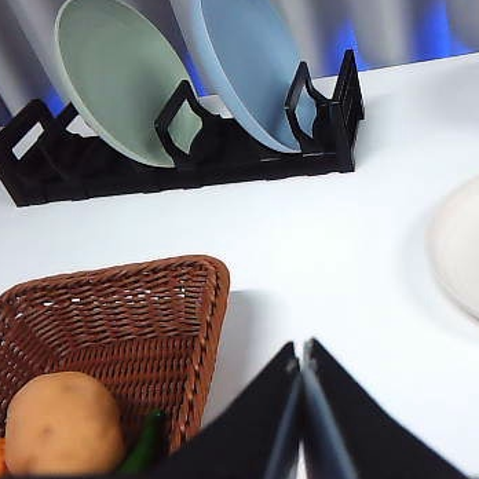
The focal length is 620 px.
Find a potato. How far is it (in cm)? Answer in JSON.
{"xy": [64, 417], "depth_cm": 35.9}
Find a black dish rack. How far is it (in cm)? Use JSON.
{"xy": [64, 167], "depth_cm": 70.2}
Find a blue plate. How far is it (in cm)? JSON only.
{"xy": [244, 43], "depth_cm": 64.2}
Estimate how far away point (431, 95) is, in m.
0.70
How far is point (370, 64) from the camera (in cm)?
79.7
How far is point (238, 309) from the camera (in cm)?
50.4
